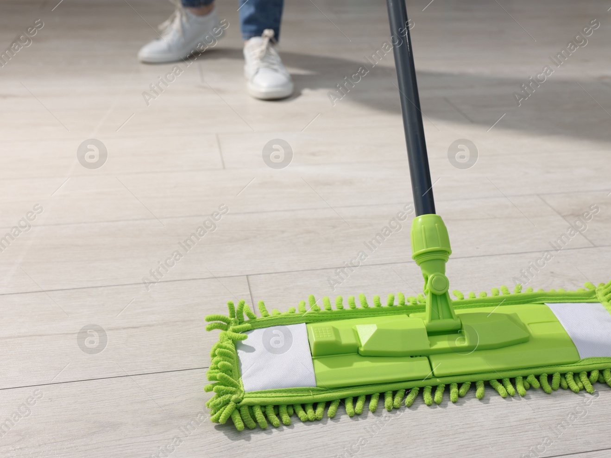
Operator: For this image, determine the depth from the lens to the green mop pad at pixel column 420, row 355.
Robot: approx. 1.046 m
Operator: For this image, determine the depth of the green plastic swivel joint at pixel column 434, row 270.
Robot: approx. 1.047 m
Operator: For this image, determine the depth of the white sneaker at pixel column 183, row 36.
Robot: approx. 2.293 m
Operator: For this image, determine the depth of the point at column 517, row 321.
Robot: approx. 1.080 m
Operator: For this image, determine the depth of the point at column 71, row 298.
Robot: approx. 1.196 m
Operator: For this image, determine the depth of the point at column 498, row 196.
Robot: approx. 1.502 m
